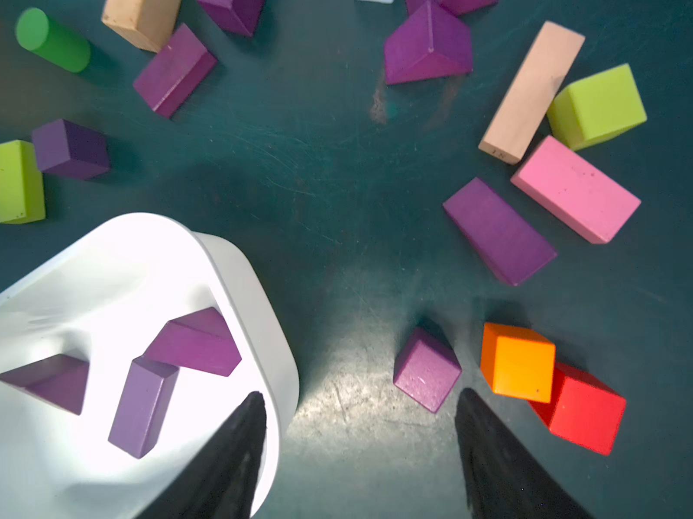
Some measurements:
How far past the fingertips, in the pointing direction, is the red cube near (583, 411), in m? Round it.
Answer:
0.04m
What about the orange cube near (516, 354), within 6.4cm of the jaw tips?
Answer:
Nope
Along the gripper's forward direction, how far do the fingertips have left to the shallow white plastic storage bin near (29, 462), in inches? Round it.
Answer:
2in
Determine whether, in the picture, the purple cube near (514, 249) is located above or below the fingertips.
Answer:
Above
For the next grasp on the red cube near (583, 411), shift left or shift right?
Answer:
Right
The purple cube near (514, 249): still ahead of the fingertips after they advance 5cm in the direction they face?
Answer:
Yep
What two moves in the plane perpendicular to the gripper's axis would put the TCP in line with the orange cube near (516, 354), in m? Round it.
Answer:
Right 0.09m and down 0.03m
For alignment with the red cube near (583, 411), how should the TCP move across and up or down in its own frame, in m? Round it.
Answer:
Right 0.12m and down 0.05m
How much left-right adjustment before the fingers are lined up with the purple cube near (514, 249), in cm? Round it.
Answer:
Right 9cm
